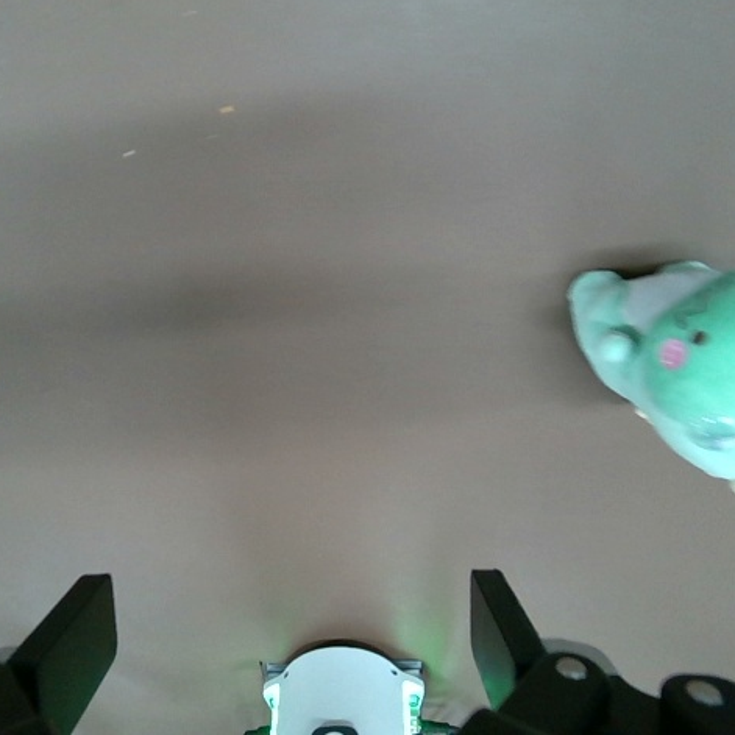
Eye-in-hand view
Q1. By how much should the gripper move forward to bring its tips level with the toy seen at (715,353)?
1) 107 millimetres 2) 165 millimetres
A1. 2)

Q2. In image terms, is the toy seen at (715,353) left of the end effector?
1) Yes 2) No
A2. 2)

Q3. How far above or below the gripper's pointing line is the toy seen at (715,353) in the wrist camera image?
1) 46 millimetres down 2) 46 millimetres up
A3. 2)

